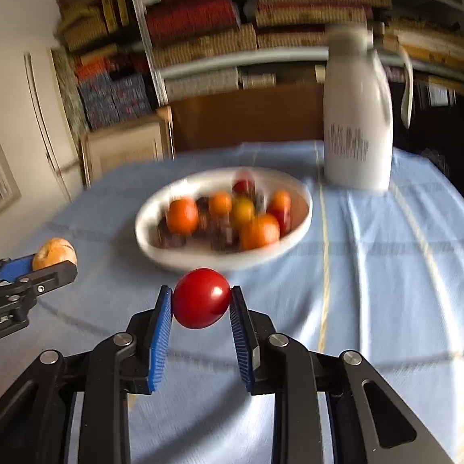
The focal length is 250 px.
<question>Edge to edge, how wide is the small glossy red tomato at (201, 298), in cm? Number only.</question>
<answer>3.2</answer>
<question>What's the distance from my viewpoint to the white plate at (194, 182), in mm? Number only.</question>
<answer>458</answer>
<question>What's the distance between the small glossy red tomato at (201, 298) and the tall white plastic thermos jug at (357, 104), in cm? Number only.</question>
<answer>39.3</answer>
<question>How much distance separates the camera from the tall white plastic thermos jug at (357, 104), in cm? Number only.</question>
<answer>30.3</answer>
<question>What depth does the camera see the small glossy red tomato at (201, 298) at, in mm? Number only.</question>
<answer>115</answer>
